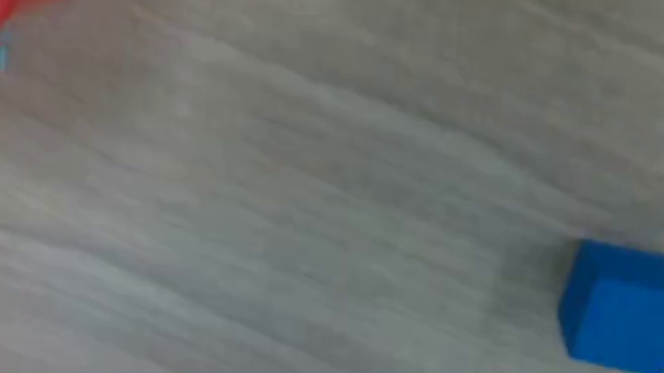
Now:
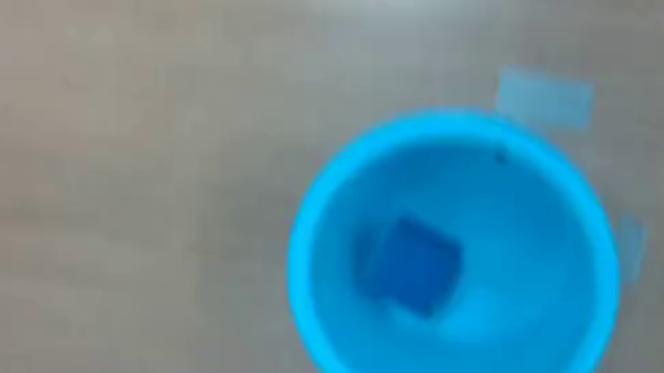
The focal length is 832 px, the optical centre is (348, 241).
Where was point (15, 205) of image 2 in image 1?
out of view
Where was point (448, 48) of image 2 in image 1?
out of view
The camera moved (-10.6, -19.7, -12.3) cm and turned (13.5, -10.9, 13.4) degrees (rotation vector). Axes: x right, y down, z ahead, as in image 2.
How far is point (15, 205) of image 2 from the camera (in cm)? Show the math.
In image 1: out of view, so can't triangulate
Estimated depth ≈ 36.4 cm
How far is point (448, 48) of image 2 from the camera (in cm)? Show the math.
In image 1: out of view, so can't triangulate
Estimated depth ≈ 30.9 cm
